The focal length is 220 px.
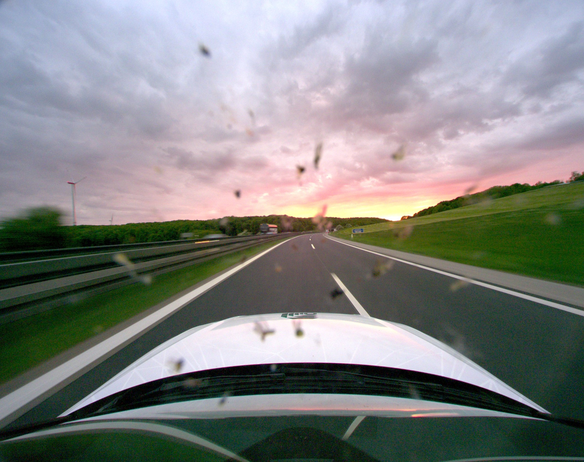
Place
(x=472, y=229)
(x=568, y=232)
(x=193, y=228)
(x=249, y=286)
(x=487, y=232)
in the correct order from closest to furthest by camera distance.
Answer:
1. (x=249, y=286)
2. (x=568, y=232)
3. (x=487, y=232)
4. (x=472, y=229)
5. (x=193, y=228)

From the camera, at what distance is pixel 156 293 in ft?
16.6

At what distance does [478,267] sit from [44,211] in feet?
104

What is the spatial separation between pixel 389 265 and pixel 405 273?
1814 millimetres

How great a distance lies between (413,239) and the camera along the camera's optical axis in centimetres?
2857

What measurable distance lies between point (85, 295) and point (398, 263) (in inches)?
406

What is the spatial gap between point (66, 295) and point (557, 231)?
32.4 m

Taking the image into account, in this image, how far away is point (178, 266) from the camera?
6644 mm

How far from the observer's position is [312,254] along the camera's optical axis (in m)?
13.9

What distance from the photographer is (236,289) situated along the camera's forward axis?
5.73 m

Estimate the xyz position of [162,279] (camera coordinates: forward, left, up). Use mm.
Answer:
(6487, 3972, -1466)

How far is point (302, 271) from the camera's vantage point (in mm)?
8200

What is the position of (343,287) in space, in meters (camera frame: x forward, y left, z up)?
(5.79, -1.25, -1.51)

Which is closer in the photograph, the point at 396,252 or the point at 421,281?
the point at 421,281

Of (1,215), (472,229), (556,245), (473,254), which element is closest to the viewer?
(473,254)

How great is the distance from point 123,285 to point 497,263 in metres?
12.0

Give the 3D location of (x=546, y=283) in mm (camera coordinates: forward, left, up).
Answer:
(5904, -6758, -1445)

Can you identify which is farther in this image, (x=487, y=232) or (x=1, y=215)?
(x=487, y=232)

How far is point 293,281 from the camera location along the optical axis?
259 inches

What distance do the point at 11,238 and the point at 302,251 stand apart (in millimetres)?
21750

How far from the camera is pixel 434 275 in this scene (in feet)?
23.6

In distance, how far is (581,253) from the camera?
1094 centimetres

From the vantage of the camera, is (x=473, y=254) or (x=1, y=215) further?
(x=1, y=215)
